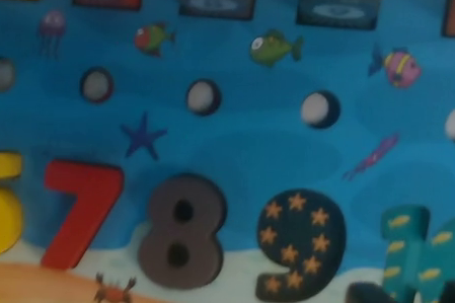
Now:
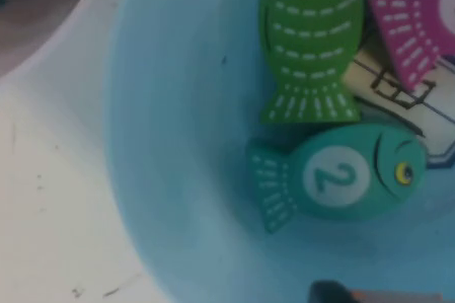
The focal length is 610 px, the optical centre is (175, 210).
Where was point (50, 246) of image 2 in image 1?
out of view
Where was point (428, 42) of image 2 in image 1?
out of view
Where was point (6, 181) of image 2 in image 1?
out of view
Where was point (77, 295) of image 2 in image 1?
out of view
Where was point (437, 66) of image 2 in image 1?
out of view
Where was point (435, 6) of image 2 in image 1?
out of view
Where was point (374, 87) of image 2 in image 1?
out of view
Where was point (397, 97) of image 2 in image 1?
out of view
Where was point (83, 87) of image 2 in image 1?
out of view
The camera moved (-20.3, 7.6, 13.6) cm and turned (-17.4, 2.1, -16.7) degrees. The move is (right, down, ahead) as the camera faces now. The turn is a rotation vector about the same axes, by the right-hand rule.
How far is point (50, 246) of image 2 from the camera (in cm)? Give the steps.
Match in image 1: out of view, so can't triangulate
Depth by eye ≈ 19.2 cm
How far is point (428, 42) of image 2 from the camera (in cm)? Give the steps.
Match in image 1: out of view, so can't triangulate
Depth by eye ≈ 13.6 cm
